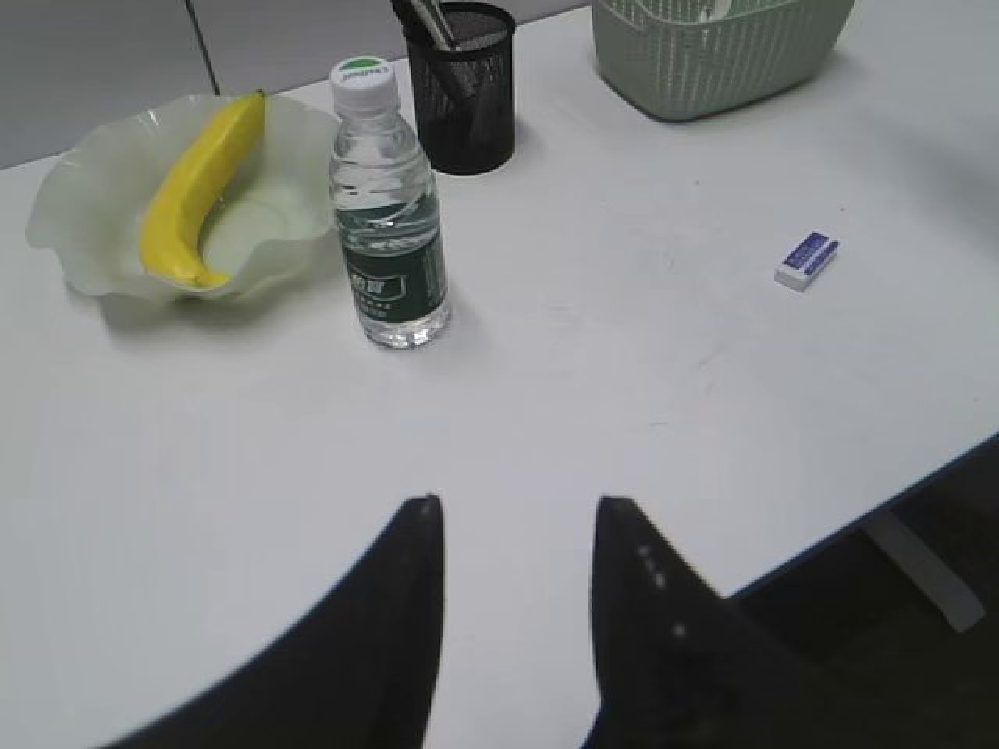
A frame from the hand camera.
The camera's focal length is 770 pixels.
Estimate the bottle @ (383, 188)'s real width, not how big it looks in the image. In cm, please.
5.5
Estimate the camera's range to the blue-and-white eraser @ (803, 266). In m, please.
0.505
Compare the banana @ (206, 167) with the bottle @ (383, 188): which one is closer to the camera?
bottle
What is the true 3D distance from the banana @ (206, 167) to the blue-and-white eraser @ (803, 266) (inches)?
16.3
